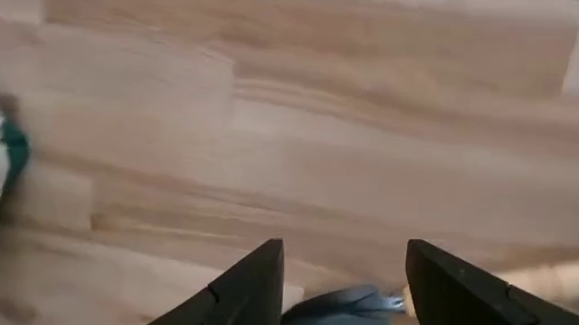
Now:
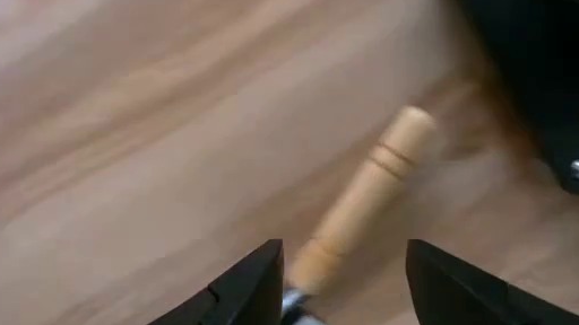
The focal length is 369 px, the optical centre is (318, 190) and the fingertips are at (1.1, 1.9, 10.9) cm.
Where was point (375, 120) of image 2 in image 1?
[555, 242]
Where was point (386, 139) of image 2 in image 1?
[559, 269]
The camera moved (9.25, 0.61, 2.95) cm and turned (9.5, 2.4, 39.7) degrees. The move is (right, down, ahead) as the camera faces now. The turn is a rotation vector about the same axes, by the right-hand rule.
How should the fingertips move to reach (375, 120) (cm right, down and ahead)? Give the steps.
Same point in image 1: (555, 242)
Lens distortion: small
Without the rotation = (555, 242) rotated by (-9.5, -2.4, -39.7) degrees = (534, 142)
Disparity in x = 534 - 375 = 159 px
Pixels from centre = 534 - 318 = 216 px
Depth = (focal length * move right - pixels from centre * move ahead) / disparity = (369 * 9.25 - 216 * 2.95) / 159 = (3413.25 - 637.2) / 159 = 2776.05 / 159 = 17.5 cm
Right of the camera = (x - centre x) * depth / focal length = (375 - 318) * 17.5 / 369 = 2.7 cm
Down from the camera = (y - centre y) * depth / focal length = (120 - 190) * 17.5 / 369 = -3.3 cm
From the fingertips = (right, down, depth) - fingertips = (2.7, -3.3, 17.5) - (1.1, 1.9, 10.9) = (1.6, -5.2, 6.6) cm
Would closing now pinch that exact spot? no
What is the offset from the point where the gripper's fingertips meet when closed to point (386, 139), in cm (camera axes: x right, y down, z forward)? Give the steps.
Same point in image 1: (559, 269)
Lens distortion: small
Without the rotation = (559, 269) rotated by (-9.5, -2.4, -39.7) degrees = (556, 159)
Disparity in x = 556 - 386 = 170 px
Pixels from centre = 556 - 318 = 238 px
Depth = (focal length * move right - pixels from centre * move ahead) / disparity = (369 * 9.25 - 238 * 2.95) / 170 = (3413.25 - 702.1) / 170 = 2711.15 / 170 = 15.9 cm
Right of the camera = (x - centre x) * depth / focal length = (386 - 318) * 15.9 / 369 = 2.9 cm
Down from the camera = (y - centre y) * depth / focal length = (139 - 190) * 15.9 / 369 = -2.2 cm
From the fingertips = (right, down, depth) - fingertips = (2.9, -2.2, 15.9) - (1.1, 1.9, 10.9) = (1.8, -4.1, 5.0) cm
Would closing now pinch that exact spot? no
